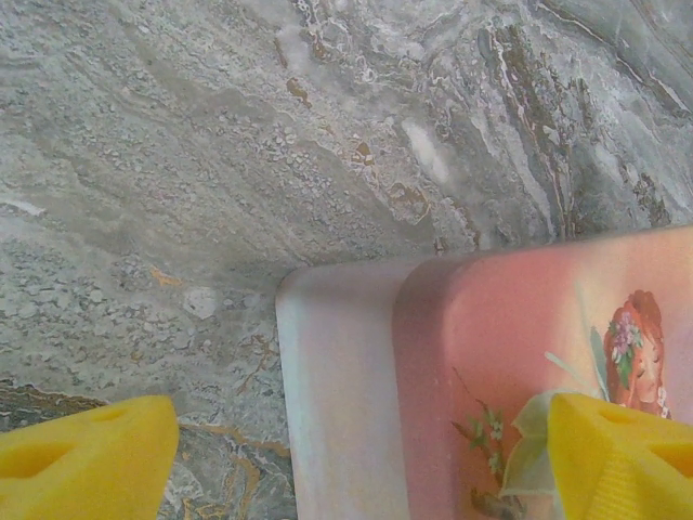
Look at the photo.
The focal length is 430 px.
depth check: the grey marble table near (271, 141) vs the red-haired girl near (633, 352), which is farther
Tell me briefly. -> The grey marble table.
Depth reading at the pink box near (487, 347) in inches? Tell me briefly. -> 3.3 inches.
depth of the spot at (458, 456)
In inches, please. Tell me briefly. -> It's 3.2 inches away.
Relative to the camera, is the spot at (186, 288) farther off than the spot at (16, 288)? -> yes
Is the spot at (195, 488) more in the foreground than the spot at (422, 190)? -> yes
